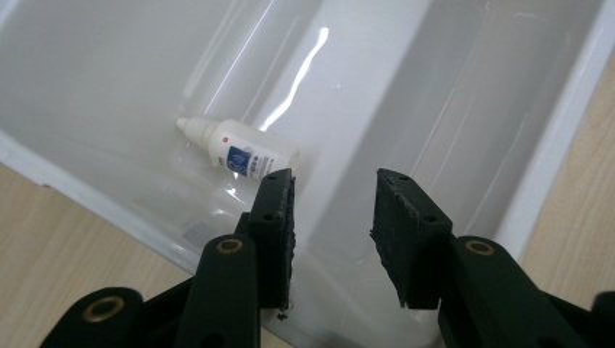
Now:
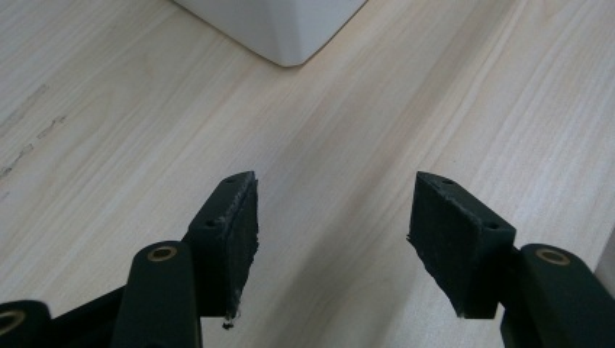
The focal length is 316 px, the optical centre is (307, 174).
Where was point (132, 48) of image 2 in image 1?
hidden
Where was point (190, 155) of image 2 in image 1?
out of view
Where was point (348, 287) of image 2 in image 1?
out of view
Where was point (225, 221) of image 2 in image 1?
on the gripper
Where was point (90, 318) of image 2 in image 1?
on the gripper
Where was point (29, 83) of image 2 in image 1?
hidden
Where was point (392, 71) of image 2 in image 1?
hidden
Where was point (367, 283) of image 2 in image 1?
out of view
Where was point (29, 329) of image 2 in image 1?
on the gripper
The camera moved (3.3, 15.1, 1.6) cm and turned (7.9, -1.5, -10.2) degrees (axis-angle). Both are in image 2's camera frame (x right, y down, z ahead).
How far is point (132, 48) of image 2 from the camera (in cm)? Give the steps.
Same point in image 1: hidden, so can't triangulate
Estimated depth ≈ 19.1 cm
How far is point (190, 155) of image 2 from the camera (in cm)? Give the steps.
Same point in image 1: out of view, so can't triangulate
Estimated depth ≈ 16.6 cm
